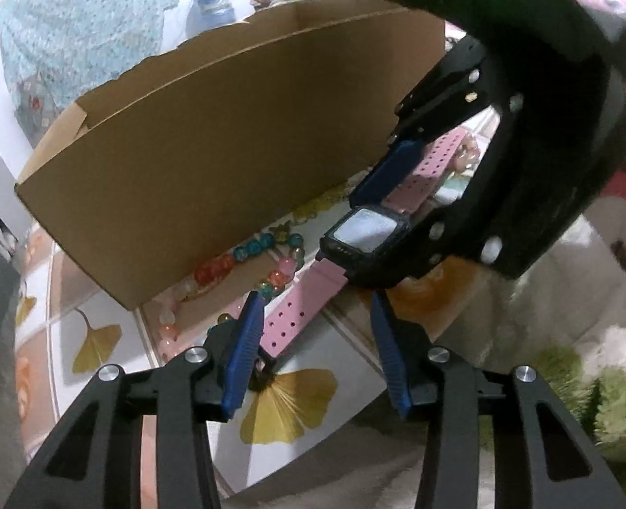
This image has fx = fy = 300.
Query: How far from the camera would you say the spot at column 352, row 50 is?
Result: ~0.148 metres.
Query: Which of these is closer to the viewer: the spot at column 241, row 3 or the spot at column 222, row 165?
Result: The spot at column 222, row 165.
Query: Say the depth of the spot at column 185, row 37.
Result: ~1.575 metres.
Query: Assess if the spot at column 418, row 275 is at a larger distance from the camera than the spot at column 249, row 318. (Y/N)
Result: Y.
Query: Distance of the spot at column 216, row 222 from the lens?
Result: ~0.180 metres.
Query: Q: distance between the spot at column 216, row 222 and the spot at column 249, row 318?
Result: ~0.095 metres.
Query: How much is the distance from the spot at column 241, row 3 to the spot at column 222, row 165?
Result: ~2.314 metres.
